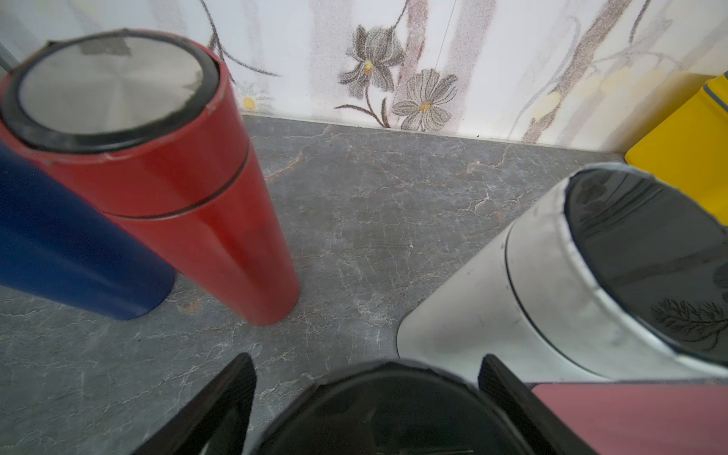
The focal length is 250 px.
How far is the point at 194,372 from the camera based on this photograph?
0.223 meters

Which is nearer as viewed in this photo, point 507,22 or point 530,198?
point 507,22

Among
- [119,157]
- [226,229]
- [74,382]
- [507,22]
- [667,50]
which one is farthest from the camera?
[667,50]

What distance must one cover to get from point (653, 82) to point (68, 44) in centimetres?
64.6

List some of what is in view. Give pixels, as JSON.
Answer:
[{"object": "black lid", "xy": [393, 410]}]

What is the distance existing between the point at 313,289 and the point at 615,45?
51.1 cm

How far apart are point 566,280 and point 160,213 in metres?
0.133

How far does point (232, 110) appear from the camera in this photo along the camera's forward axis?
0.092 m

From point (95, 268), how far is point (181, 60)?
6.97 inches

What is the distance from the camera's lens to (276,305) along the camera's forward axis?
0.219 meters

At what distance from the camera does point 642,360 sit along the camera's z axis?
0.067 metres

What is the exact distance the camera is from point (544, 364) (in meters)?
0.094

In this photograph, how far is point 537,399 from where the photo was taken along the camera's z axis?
7.0 centimetres

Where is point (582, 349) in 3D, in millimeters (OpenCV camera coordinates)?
(65, 36, 78)

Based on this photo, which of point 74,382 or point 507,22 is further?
point 507,22

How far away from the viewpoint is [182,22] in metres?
0.320

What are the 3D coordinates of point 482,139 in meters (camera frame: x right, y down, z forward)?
(0.191, -0.136, 0.434)

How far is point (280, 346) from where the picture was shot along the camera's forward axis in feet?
0.796
